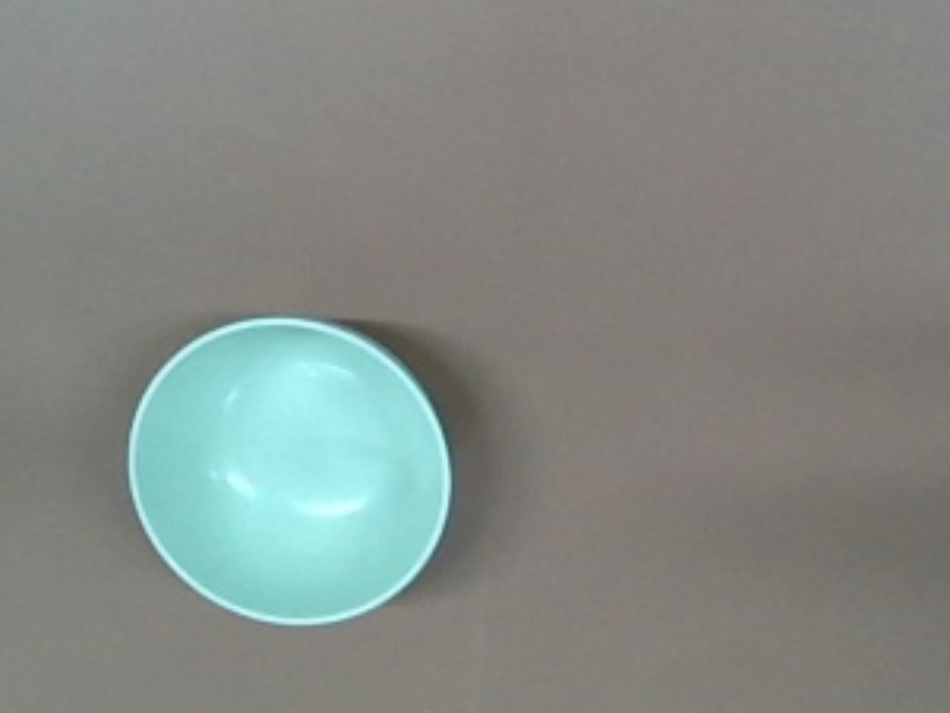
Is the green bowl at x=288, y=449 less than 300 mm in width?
Yes.
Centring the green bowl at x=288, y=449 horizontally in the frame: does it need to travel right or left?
Right.
